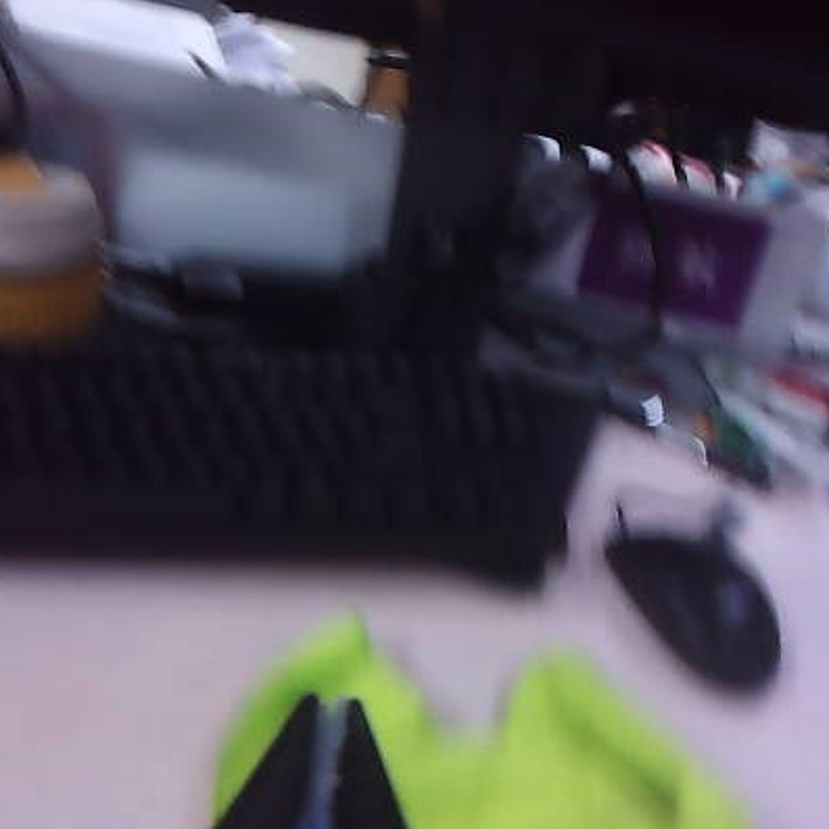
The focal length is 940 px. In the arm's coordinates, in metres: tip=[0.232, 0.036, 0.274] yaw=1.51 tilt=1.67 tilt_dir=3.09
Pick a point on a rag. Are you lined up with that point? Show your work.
Rag: at (573, 769)
Where the gripper would land, going straight down: below the picture
Offset right in the picture ≈ 0.093 m
Offset up in the picture ≈ 0.193 m
Picture right, in the arm's axes = (cos(yaw), sin(yaw)) = (cos(1.51), sin(1.51)) = (0.061, 0.998)
Picture up, in the arm's axes = (-sin(yaw), cos(yaw)) = (-0.998, 0.061)
Move = offset right × picture right + offset up × picture up = 0.093 × (0.061, 0.998) + 0.193 × (-0.998, 0.061) = (-0.187, 0.105) m
New position = tip + move = (0.232, 0.036) + (-0.187, 0.105) = (0.045, 0.141) m
Distance to move = √((-0.187)² + 0.105²) = 0.214 m
Lined up (within 0.02 m)? 0.214 ≥ 0.02, so no
